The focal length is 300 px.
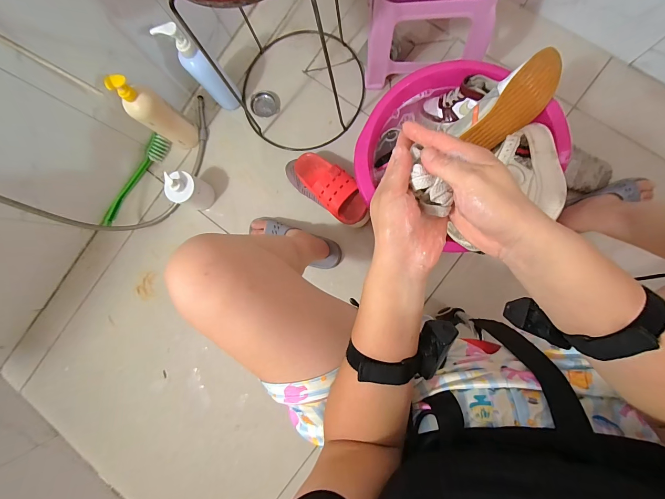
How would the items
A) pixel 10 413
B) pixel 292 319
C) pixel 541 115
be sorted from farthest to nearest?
1. pixel 10 413
2. pixel 541 115
3. pixel 292 319

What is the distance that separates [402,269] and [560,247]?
0.399 feet

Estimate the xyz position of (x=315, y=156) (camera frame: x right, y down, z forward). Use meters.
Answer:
(-0.045, -0.242, 0.777)

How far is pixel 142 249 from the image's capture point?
2.971ft

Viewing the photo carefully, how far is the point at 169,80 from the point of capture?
81.6 cm

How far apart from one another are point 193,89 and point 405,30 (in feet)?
2.08

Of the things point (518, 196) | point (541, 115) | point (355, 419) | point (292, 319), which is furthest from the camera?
point (541, 115)

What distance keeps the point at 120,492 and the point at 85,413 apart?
0.25 metres

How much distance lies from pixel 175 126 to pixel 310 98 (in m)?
0.38

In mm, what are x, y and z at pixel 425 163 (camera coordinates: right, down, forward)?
(86, -81, 278)

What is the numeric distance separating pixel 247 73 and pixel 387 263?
859 millimetres

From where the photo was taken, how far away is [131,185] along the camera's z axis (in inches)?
35.20

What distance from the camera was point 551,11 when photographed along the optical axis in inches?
28.39

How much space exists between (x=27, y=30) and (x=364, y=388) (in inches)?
32.72

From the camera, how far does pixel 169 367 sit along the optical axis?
2.802 ft

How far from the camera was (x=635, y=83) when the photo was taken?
747 millimetres

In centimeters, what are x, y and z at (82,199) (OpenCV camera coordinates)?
(-68.7, -13.6, 81.9)

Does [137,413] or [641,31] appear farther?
[137,413]

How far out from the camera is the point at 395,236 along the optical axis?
265mm

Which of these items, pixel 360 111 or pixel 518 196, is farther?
pixel 360 111

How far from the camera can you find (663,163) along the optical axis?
0.72m

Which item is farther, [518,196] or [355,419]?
[355,419]

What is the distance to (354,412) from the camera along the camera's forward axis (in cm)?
31.0
